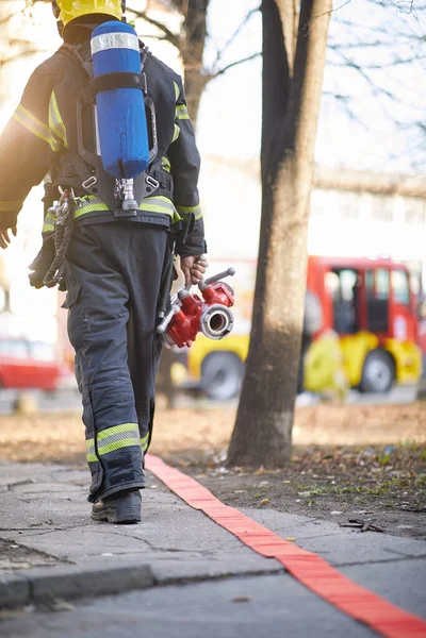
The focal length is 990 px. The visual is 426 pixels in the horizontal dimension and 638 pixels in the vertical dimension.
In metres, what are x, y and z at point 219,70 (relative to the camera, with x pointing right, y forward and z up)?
(0.06, 8.79, 2.20)

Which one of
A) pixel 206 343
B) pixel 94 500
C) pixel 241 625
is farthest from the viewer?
pixel 206 343

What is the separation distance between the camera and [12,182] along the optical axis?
175 inches

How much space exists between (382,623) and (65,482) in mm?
3405

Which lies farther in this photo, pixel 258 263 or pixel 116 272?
pixel 258 263

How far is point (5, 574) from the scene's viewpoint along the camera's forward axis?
283cm

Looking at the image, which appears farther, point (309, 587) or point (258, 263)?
point (258, 263)

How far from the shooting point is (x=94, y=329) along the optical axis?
4.09 m

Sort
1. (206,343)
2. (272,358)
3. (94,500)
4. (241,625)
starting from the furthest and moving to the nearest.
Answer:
(206,343), (272,358), (94,500), (241,625)

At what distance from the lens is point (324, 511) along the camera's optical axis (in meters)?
4.23

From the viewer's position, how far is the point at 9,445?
350 inches

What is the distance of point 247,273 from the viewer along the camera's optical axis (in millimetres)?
21531

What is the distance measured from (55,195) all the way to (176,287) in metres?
7.97

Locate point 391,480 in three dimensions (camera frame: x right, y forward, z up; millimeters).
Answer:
(955, 5312, -864)

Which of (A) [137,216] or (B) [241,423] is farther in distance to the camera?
(B) [241,423]

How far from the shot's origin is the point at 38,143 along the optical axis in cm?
433

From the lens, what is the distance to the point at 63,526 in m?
3.90

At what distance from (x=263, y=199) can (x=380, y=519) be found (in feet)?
9.39

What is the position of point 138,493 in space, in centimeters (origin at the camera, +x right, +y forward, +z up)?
(-30, 403, -71)

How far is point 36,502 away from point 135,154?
173 centimetres

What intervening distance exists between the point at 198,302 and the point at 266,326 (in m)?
1.88

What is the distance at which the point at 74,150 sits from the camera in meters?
4.23

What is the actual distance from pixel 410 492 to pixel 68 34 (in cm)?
268
